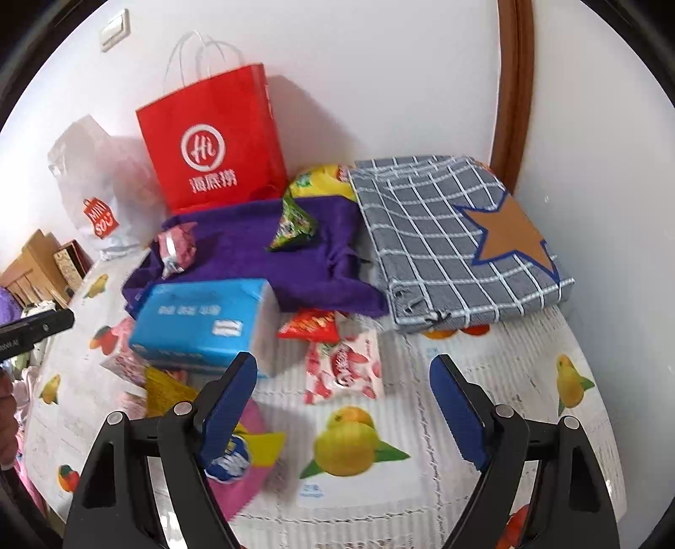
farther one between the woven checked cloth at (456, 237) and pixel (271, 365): the woven checked cloth at (456, 237)
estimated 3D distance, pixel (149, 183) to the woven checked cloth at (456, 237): 56.5 centimeters
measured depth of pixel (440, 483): 15.3 centimeters
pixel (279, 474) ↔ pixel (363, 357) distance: 12.8 centimeters
